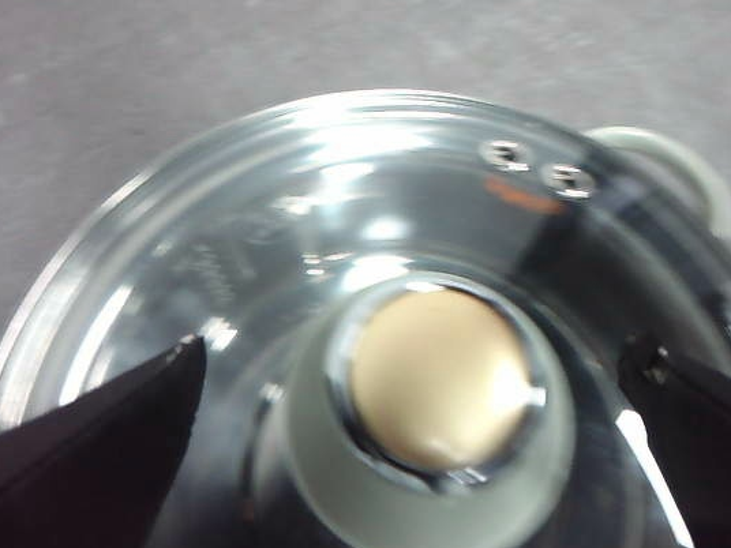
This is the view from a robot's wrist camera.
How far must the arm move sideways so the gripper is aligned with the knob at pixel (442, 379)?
right: 0.2 inches

